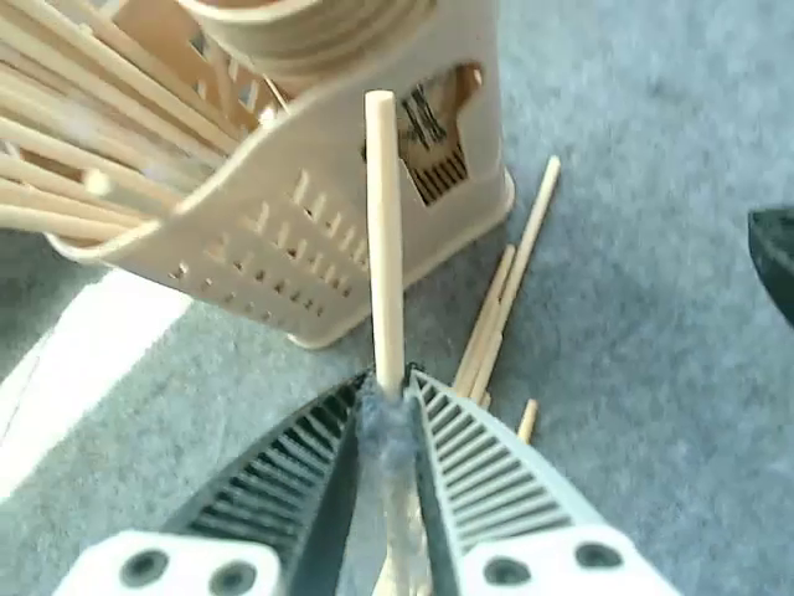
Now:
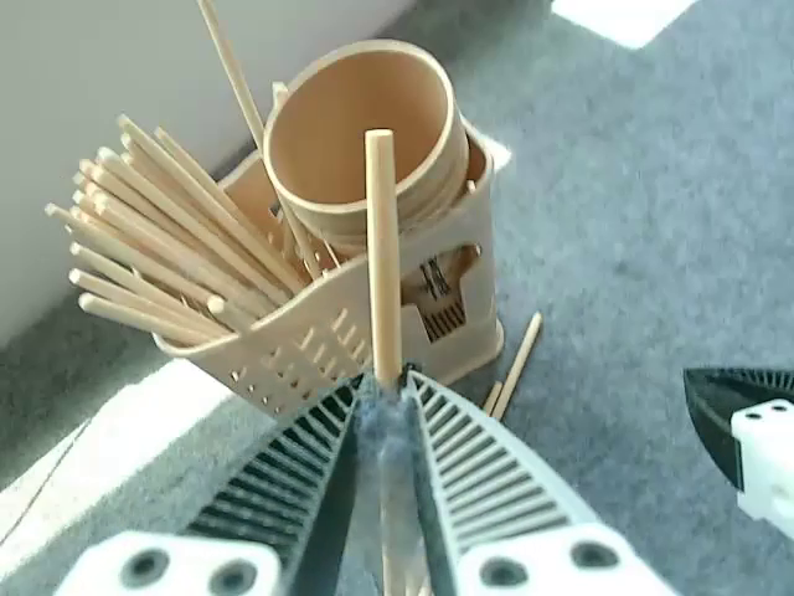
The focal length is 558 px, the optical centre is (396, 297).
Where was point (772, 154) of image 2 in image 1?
out of view
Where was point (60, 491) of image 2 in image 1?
[30, 407]
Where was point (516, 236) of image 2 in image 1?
[524, 61]
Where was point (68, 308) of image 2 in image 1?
hidden
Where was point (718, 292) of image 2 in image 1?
[780, 111]
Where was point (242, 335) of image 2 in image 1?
[166, 223]
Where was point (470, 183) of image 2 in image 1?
out of view
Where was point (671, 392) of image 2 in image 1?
[719, 242]
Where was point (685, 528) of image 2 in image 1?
[735, 396]
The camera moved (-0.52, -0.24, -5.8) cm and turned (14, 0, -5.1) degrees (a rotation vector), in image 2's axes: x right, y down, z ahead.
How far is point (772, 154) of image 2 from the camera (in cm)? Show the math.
Same point in image 1: out of view, so can't triangulate
Depth ≈ 37.7 cm
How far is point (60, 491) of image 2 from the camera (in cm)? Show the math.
Same point in image 1: (30, 407)
Lens distortion: small
Without the rotation = (30, 407) rotated by (-14, 0, 5.1) degrees = (-13, 522)
Shift in x = -13 − 60 = -73 px
Pixels from centre = -13 − 396 = -409 px
Depth = (focal length × move right − pixels from centre × move ahead) / shift = (558 × (-0.52) − (-409) × (-5.8)) / (-73) = (-290.16 − 2372.2) / (-73) = -2662.36 / (-73) = 36.5 cm
